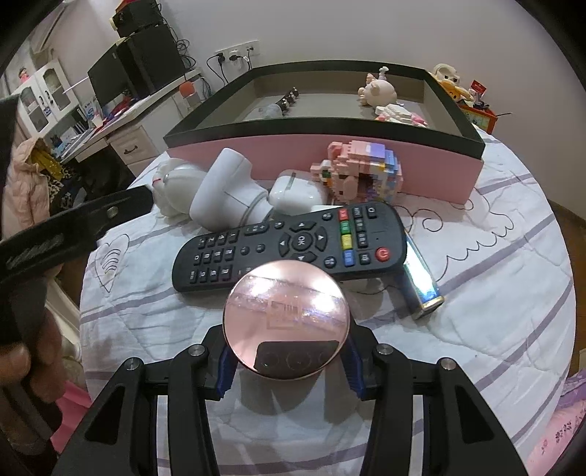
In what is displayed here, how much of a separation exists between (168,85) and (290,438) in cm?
124.5

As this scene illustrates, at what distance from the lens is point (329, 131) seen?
0.456 feet

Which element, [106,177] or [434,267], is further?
[106,177]

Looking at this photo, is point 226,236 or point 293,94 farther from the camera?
point 293,94

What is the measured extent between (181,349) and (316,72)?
0.39m

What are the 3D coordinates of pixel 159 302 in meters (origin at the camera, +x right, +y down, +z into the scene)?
(-0.098, 0.039, 0.148)

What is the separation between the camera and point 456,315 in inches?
4.11

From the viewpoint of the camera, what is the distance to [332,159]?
143 mm

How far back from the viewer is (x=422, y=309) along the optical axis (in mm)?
99

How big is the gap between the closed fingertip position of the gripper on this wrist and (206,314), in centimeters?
5.6

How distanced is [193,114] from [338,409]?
0.30m

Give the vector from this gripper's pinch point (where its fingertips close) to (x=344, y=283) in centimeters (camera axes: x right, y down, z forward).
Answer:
(3.2, -1.7, 0.3)

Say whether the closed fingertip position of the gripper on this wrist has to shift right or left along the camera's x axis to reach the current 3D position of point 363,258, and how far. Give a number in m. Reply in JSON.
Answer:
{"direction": "right", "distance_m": 0.034}

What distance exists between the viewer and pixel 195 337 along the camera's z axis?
13.0 centimetres

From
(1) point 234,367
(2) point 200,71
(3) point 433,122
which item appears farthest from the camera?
(2) point 200,71

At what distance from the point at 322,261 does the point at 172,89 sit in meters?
1.19

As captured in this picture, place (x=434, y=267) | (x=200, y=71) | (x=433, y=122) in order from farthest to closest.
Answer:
(x=200, y=71), (x=433, y=122), (x=434, y=267)

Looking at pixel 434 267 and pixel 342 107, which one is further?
pixel 342 107

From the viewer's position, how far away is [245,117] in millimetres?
282

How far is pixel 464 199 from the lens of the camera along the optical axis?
140 millimetres

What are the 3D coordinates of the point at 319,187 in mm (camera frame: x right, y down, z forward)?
(23, -46, 159)

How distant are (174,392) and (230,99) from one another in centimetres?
33.7

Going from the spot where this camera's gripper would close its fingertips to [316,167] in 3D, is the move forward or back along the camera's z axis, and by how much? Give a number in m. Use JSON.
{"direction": "forward", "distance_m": 0.024}

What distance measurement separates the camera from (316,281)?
8.9 centimetres

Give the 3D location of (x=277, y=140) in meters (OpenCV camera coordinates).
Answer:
(-0.009, -0.084, 0.156)

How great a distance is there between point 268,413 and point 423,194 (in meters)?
0.19

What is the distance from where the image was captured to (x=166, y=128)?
835mm
